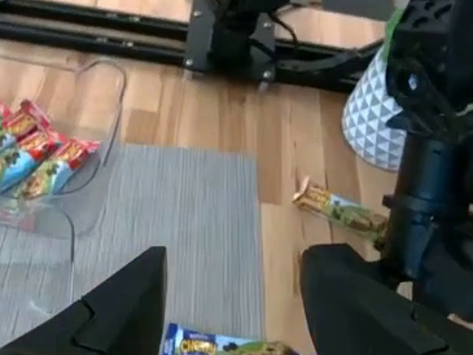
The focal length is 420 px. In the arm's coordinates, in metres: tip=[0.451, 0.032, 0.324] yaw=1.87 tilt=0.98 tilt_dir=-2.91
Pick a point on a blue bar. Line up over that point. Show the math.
Blue bar: pixel (233, 353)
Spot straight below the gripper: below the picture
Gap right in the picture: about 0.048 m
Gap up in the picture: about 0.064 m
Picture right, in the arm's axes = (cos(yaw), sin(yaw)) = (cos(1.87), sin(1.87)) = (-0.295, 0.956)
Picture up, in the arm's axes = (-sin(yaw), cos(yaw)) = (-0.956, -0.295)
Move = gap right * picture right + gap up * picture up = 0.048 * (-0.295, 0.956) + 0.064 * (-0.956, -0.295) = (-0.075, 0.027) m
New position = tip + move = (0.451, 0.032) + (-0.075, 0.027) = (0.376, 0.059) m
Distance to move = sqrt((-0.075)^2 + 0.027^2) = 0.080 m
Already lined up (within 0.02 m)? 0.080 >= 0.02, so no
